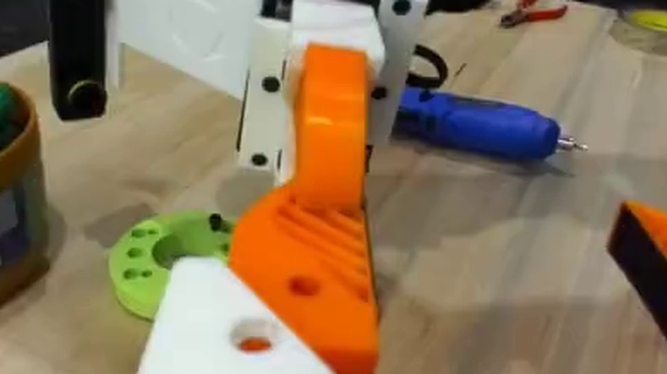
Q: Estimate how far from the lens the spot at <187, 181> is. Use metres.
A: Close to 0.486 metres.
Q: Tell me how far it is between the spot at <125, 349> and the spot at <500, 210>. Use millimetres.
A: About 284 millimetres, straight-line.
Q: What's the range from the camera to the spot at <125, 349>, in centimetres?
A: Somewhere near 35.1 centimetres.
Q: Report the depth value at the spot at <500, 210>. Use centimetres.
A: The depth is 47.7 centimetres.
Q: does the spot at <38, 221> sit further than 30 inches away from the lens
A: Nope
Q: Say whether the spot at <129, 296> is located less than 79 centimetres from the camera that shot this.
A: Yep
